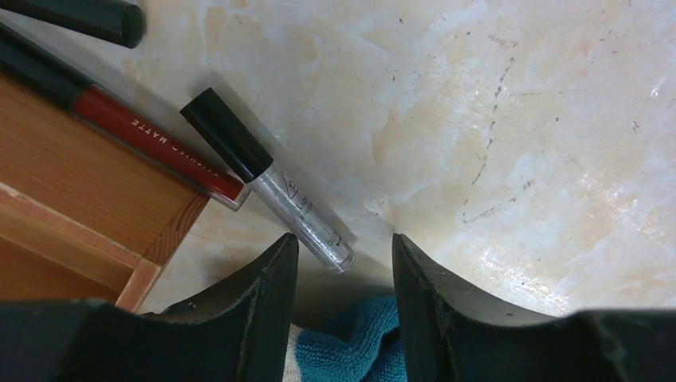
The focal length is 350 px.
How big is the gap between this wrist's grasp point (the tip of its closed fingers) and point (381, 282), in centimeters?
3.8

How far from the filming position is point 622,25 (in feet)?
0.352

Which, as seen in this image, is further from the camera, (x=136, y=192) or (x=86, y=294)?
(x=86, y=294)

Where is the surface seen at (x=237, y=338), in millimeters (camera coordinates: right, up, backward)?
(-19, -26, -61)

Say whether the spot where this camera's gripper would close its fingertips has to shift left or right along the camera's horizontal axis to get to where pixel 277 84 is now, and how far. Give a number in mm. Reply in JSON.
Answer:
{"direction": "left", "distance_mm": 24}

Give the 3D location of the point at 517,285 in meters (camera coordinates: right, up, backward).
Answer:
(0.086, -0.046, -0.168)

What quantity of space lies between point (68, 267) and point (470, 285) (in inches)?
7.36

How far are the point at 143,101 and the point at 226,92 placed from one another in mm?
32

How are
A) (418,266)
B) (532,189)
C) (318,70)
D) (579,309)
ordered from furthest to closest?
1. (532,189)
2. (318,70)
3. (418,266)
4. (579,309)

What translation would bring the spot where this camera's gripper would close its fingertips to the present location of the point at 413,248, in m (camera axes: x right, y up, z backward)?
(0.024, 0.000, 0.031)

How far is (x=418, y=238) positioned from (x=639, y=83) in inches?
3.83

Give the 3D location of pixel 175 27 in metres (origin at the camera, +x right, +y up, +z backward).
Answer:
(-0.056, 0.055, -0.114)

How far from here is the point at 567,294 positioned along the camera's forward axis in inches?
6.70

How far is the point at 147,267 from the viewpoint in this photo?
0.104m

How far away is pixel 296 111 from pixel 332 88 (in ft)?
0.051

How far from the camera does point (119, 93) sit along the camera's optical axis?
0.126 m

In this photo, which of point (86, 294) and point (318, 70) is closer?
point (318, 70)

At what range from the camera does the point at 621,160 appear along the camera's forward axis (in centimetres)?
13.1

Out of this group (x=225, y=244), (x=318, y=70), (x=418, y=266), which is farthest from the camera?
(x=225, y=244)

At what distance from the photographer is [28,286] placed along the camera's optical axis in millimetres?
153

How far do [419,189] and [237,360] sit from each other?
0.328ft

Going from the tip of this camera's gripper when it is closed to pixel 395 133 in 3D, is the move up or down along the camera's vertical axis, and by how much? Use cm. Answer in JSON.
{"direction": "up", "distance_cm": 4.1}

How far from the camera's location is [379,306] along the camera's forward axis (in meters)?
0.159

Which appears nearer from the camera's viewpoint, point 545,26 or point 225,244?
point 545,26

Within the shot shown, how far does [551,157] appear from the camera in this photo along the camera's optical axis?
0.433 feet

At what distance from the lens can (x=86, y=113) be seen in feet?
0.390

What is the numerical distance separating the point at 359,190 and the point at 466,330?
0.316ft
